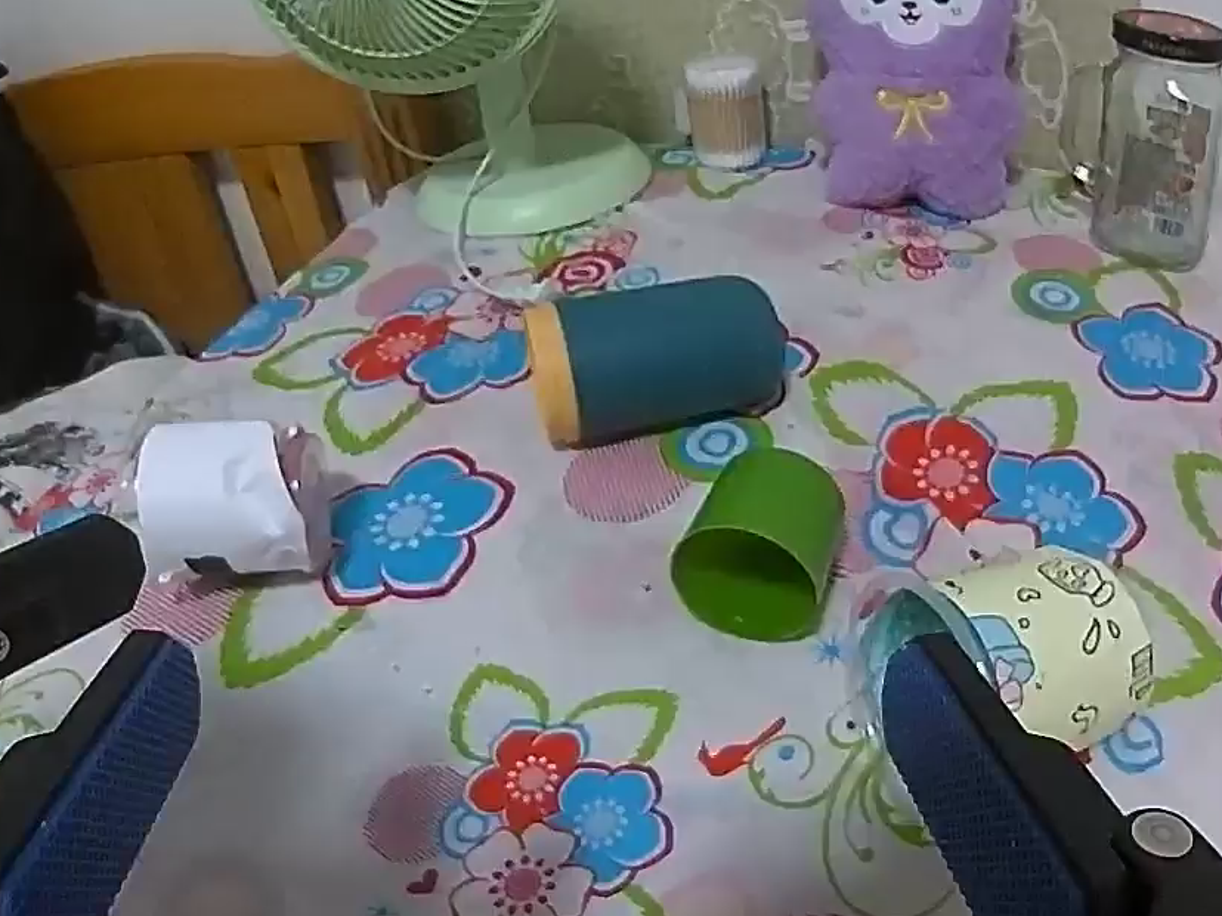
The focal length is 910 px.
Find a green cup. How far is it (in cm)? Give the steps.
Pixel: (754, 578)
Edges: (734, 634), (782, 449)
Apparent span = √((782 - 734)² + (634 - 449)²) = 191 px
True span ≈ 6.7 cm
Distance = focal length · true span / apparent span = 910 · 6.7 / 191 = 31.9 cm
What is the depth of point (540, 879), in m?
0.24
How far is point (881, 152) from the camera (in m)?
0.53
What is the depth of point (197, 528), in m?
0.33
